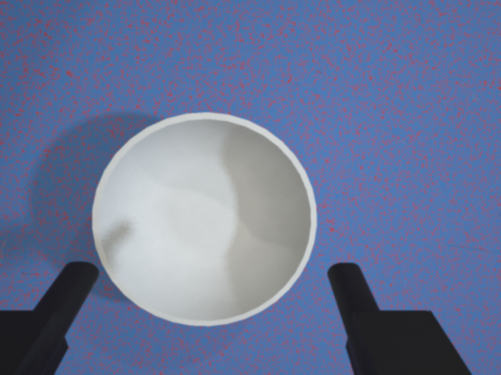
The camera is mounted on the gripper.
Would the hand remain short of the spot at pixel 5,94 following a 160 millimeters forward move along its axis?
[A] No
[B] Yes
[A]

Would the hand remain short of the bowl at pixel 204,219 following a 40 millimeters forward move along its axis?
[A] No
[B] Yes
[B]

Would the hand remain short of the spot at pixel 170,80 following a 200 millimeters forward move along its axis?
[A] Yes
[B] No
[B]

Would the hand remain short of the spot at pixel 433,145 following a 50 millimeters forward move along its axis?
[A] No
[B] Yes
[B]

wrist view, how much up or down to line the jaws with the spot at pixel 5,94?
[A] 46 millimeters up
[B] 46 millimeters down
[A]

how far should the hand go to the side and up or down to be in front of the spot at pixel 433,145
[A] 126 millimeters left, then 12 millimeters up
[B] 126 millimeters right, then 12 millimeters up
[B]

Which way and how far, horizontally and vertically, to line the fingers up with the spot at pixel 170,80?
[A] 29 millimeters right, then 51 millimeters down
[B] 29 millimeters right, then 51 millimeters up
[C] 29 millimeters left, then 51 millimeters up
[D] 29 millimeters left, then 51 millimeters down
[C]

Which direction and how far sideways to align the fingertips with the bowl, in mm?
13 millimeters left.

